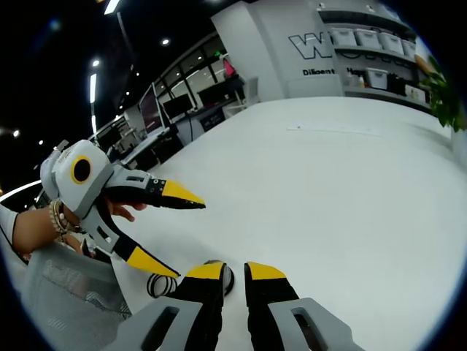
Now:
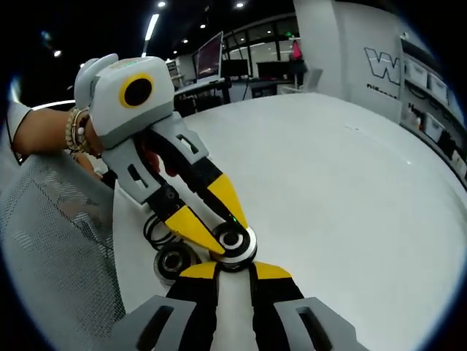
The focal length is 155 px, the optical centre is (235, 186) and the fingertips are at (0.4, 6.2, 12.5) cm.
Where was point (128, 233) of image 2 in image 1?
[137, 297]
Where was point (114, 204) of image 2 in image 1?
[116, 276]
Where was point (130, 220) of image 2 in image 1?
[135, 285]
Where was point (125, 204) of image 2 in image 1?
[125, 273]
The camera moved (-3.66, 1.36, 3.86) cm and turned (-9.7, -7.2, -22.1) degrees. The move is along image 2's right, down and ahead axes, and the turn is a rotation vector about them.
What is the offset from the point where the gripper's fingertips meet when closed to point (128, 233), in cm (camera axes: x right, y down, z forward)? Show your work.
Match in image 1: (137, 297)
Lens distortion: too large to triangulate
Estimated depth ≈ 15.6 cm
Right of the camera ≈ -13.5 cm
Down from the camera ≈ 6.0 cm
Offset = (right, down, depth) - fingertips = (-13.5, 6.0, 15.6) - (0.4, 6.2, 12.5) = (-13.9, -0.2, 3.1) cm
Between the fingers? no
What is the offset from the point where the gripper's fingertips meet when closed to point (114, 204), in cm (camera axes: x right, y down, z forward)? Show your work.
Match in image 1: (116, 276)
Lens distortion: too large to triangulate
Estimated depth ≈ 20.0 cm
Right of the camera ≈ -20.4 cm
Down from the camera ≈ 3.0 cm
Offset = (right, down, depth) - fingertips = (-20.4, 3.0, 20.0) - (0.4, 6.2, 12.5) = (-20.8, -3.2, 7.5) cm
Between the fingers? no
